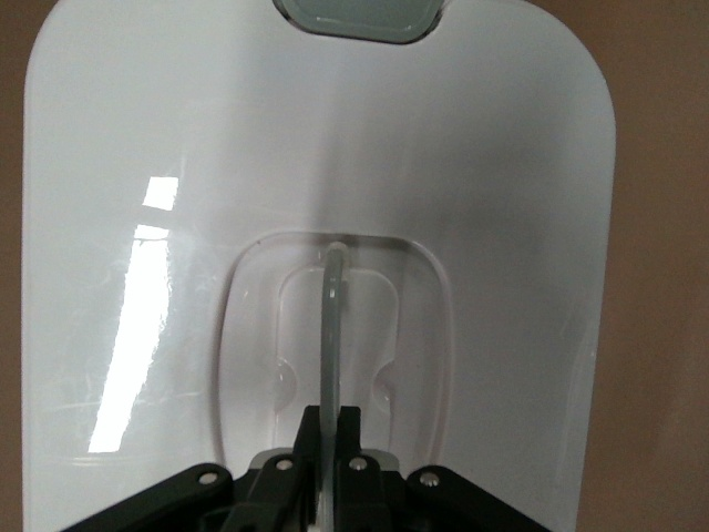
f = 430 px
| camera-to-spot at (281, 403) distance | 7.9 inches |
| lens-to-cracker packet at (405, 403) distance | not visible |
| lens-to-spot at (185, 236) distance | 7.6 inches |
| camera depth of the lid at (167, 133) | 7.3 inches |
